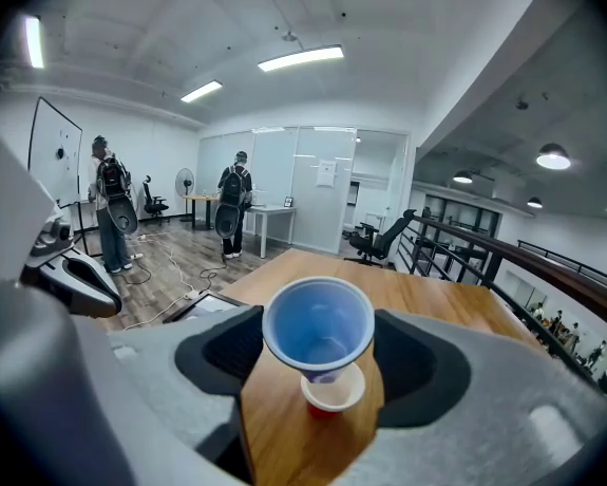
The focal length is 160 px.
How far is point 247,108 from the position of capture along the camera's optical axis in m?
2.989

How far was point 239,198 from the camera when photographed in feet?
6.605

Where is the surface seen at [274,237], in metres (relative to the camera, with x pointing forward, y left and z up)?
(3.483, 0.627, 0.125)

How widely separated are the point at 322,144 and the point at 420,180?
3545 mm

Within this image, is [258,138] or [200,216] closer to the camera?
[258,138]

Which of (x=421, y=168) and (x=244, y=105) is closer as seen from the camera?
(x=244, y=105)

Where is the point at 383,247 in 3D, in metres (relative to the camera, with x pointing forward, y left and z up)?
(2.204, -1.191, -0.083)

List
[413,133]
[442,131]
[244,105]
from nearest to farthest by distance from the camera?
1. [442,131]
2. [413,133]
3. [244,105]

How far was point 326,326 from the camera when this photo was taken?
0.362ft

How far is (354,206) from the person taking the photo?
15.550ft

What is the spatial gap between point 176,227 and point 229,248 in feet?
7.303

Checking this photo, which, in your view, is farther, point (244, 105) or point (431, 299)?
point (244, 105)

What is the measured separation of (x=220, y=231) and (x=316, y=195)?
1.817 m

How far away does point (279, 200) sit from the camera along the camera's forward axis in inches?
128.41

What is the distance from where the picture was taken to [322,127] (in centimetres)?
257.7

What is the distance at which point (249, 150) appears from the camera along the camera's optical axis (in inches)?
128.03

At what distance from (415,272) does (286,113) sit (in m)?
3.871

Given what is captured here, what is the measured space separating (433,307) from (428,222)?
5.553ft

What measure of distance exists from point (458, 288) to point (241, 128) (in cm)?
456.5

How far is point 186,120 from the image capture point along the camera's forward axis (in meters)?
3.106

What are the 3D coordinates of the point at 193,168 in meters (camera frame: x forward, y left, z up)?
(3.960, 3.297, 2.136)

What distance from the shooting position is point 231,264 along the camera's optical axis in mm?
2191

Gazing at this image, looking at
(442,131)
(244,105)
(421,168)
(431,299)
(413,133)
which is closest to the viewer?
(431,299)
